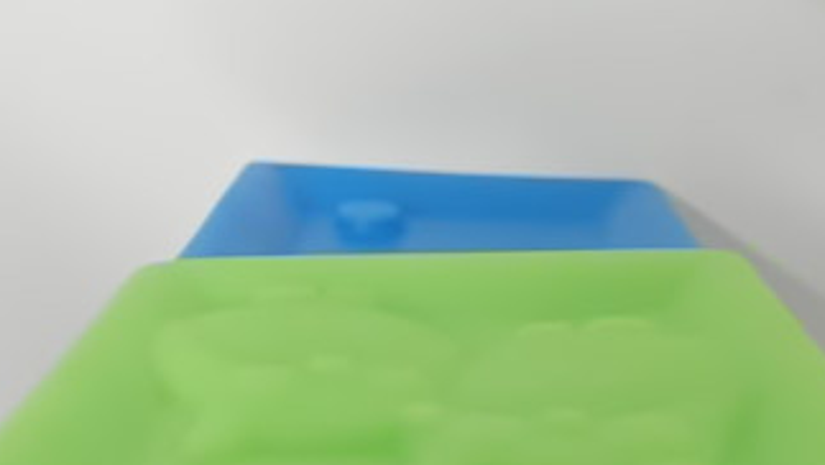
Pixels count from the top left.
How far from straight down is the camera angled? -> About 13 degrees
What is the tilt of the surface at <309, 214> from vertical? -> About 6 degrees
